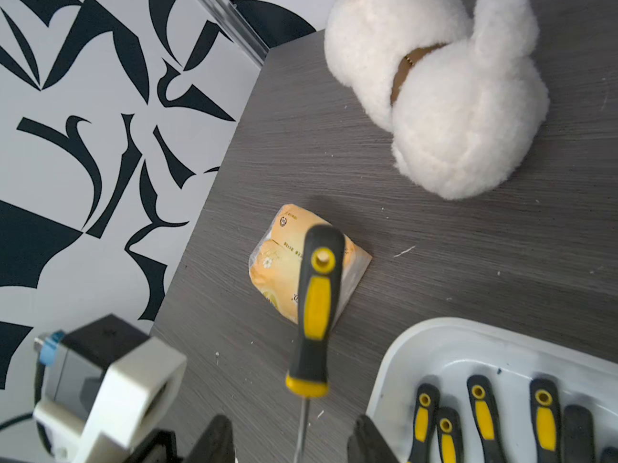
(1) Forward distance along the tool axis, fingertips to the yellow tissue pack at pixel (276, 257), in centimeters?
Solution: About 26.9cm along the axis.
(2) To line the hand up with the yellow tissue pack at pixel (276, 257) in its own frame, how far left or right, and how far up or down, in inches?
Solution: You'd move 1.0in to the left and 3.6in down.
